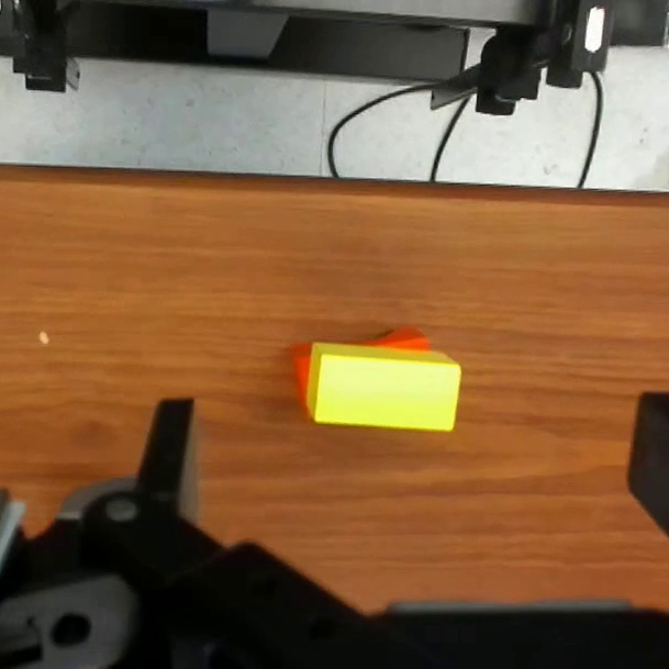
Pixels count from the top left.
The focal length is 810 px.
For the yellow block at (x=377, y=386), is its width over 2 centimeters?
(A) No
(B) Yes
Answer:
B
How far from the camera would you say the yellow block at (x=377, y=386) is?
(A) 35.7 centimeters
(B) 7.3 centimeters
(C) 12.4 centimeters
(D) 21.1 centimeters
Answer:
A
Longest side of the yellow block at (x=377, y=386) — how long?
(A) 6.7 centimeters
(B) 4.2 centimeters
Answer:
A
